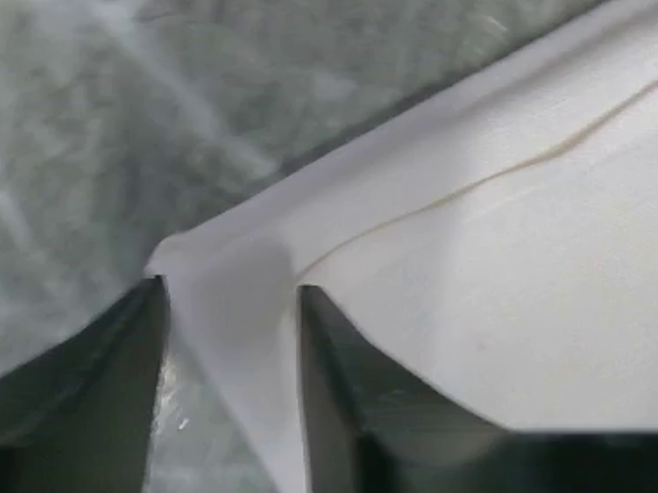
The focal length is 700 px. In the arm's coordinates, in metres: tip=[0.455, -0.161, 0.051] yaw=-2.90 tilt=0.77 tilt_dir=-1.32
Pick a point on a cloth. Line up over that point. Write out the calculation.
Cloth: at (582, 240)
Spot straight below the gripper: (236, 279)
Gap right in the picture: about 0.090 m
Gap up in the picture: about 0.010 m
Picture right, in the arm's axes = (cos(yaw), sin(yaw)) = (cos(-2.90), sin(-2.90)) = (-0.971, -0.239)
Picture up, in the arm's axes = (-sin(yaw), cos(yaw)) = (0.239, -0.971)
Move = gap right * picture right + gap up * picture up = 0.090 * (-0.971, -0.239) + 0.010 * (0.239, -0.971) = (-0.085, -0.031) m
Goal = tip + move = (0.455, -0.161) + (-0.085, -0.031) = (0.370, -0.192) m
Length of the move = sqrt((-0.085)^2 + (-0.031)^2) = 0.090 m
Lined up already (within 0.02 m)? 0.090 >= 0.02, so no
